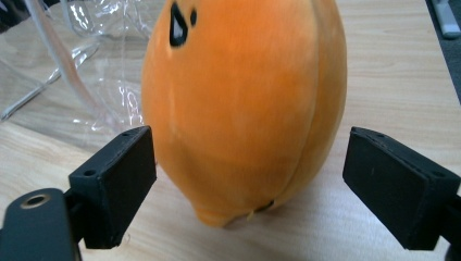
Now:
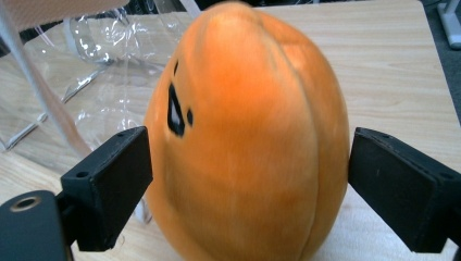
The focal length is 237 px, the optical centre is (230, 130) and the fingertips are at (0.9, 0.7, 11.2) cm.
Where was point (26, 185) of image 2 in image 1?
[24, 151]
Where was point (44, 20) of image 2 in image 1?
out of view
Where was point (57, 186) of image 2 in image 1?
[54, 151]
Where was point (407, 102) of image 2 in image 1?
[401, 63]
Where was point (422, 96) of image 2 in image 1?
[416, 57]
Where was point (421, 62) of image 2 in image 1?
[415, 28]
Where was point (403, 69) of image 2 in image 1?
[398, 34]
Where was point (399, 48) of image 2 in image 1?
[394, 16]
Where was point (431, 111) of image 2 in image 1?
[424, 70]
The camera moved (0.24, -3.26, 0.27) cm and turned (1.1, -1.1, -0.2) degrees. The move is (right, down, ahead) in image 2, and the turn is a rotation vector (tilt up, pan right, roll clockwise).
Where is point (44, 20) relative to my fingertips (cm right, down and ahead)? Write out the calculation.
In image 1: out of view, so can't triangulate
Depth ≈ 11.9 cm
Right of the camera = (x − centre x) × depth / focal length = (44 − 230) × 11.9 / 237 = -9.3 cm
Down from the camera = (y − centre y) × depth / focal length = (20 − 130) × 11.9 / 237 = -5.5 cm
Offset = (right, down, depth) − fingertips = (-9.3, -5.5, 11.9) − (0.9, 0.7, 11.2) = (-10.2, -6.2, 0.7) cm
Would the fingertips close on that exact spot? no
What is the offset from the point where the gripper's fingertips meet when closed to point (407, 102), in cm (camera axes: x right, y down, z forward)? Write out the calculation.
In image 1: (401, 63)
Lens distortion: small
With the camera's turn undone = (401, 63) rotated by (-1.1, 1.1, 0.2) degrees = (407, 68)
Parallax in y = 68 − 102 = -34 px
Pixels from centre = 68 − 130 = -62 px
Depth = (focal length × move down − pixels from centre × move ahead) / parallax = (237 × (-3.26) − (-62) × 0.27) / (-34) = (-772.62 − (-16.74)) / (-34) = -755.88 / (-34) = 22.2 cm
Right of the camera ≈ 16.8 cm
Down from the camera ≈ -2.6 cm
Offset = (right, down, depth) − fingertips = (16.8, -2.6, 22.2) − (0.9, 0.7, 11.2) = (15.9, -3.3, 11.0) cm
Would the fingertips close on that exact spot? no
